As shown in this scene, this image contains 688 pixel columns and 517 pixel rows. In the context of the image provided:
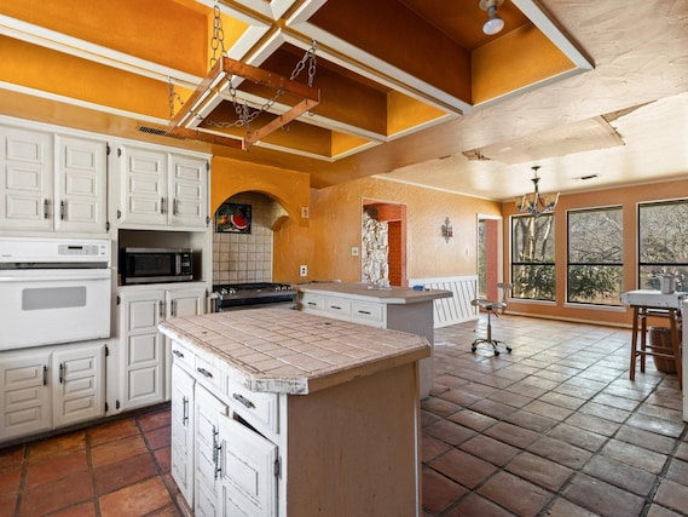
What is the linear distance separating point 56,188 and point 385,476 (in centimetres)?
286

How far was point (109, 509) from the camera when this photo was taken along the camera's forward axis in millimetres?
1825

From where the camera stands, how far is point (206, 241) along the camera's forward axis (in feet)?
10.6

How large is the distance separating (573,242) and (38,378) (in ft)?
25.4

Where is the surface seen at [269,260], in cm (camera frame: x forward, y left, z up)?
(401, 85, -3)

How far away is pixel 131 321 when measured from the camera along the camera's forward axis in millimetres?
2847

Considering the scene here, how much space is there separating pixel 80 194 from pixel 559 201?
724 cm

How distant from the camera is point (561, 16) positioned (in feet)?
4.64

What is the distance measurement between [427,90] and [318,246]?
2.76m

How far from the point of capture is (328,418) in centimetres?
115

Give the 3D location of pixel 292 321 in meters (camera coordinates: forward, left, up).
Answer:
(2.01, 0.30, -0.36)

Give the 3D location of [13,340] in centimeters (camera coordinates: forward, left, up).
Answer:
(241, 223, -56)

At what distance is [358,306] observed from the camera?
3.07 metres

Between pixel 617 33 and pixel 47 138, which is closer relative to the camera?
pixel 617 33

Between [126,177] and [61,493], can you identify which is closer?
[61,493]

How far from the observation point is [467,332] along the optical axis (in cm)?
574

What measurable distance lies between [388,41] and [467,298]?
227 inches

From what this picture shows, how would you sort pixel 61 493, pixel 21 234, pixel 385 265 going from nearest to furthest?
pixel 61 493 < pixel 21 234 < pixel 385 265

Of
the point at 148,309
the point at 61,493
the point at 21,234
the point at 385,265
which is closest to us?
the point at 61,493

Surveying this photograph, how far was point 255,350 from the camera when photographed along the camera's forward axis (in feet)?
4.51

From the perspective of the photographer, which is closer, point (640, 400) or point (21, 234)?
point (21, 234)

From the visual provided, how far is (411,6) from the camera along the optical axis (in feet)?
5.83

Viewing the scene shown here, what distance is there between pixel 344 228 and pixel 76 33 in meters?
3.46
